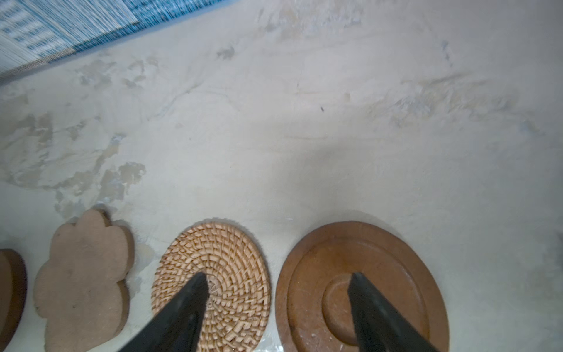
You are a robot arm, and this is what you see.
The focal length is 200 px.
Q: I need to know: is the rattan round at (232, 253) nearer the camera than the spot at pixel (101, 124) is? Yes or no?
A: yes
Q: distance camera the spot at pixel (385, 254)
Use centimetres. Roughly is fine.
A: ~14 cm
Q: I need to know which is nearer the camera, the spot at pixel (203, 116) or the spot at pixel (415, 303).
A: the spot at pixel (415, 303)
